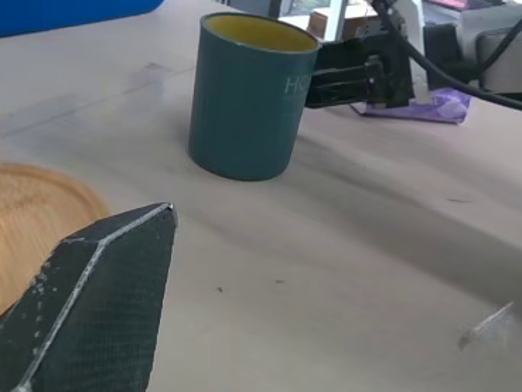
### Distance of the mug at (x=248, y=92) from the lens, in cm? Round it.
Approx. 35 cm.

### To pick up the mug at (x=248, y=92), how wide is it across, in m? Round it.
Approx. 0.07 m.

